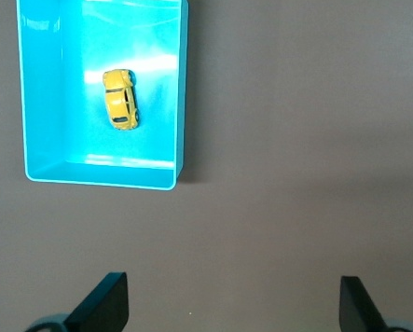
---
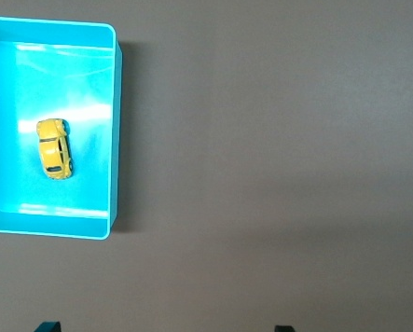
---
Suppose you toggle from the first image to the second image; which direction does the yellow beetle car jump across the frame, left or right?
left
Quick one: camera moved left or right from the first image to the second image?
right
